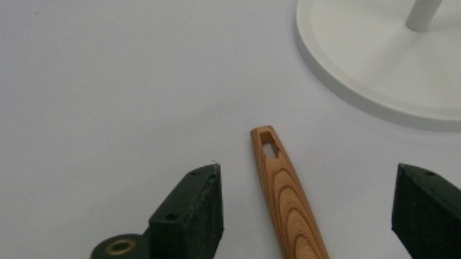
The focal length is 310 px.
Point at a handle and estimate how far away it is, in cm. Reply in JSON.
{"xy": [296, 227], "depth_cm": 15.5}
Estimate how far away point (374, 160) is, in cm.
20.1
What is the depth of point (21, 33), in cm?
24.1
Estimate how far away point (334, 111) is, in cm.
22.0
